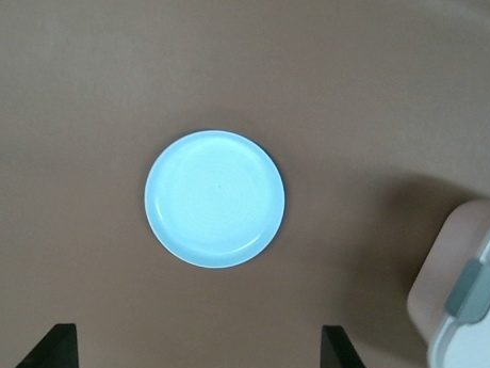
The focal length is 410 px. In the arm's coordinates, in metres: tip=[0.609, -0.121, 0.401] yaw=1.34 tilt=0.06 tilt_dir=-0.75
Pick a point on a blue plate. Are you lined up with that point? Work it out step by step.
Blue plate: pixel (214, 200)
Going straight down, the gripper lands at: (226, 196)
Error right in the picture ≈ -0.016 m
Error up in the picture ≈ -0.005 m
Picture right, in the arm's axes = (cos(yaw), sin(yaw)) = (cos(1.34), sin(1.34)) = (0.229, 0.973)
Picture up, in the arm's axes = (-sin(yaw), cos(yaw)) = (-0.973, 0.229)
Move = error right × picture right + error up × picture up = -0.016 × (0.229, 0.973) + (-0.005) × (-0.973, 0.229) = (0.001, -0.017) m
Target = tip + move = (0.609, -0.121) + (0.001, -0.017) = (0.610, -0.138) m
Length of the move = √(0.001² + (-0.017)²) = 0.017 m
Lined up (within 0.02 m)? 0.017 < 0.02, so yes
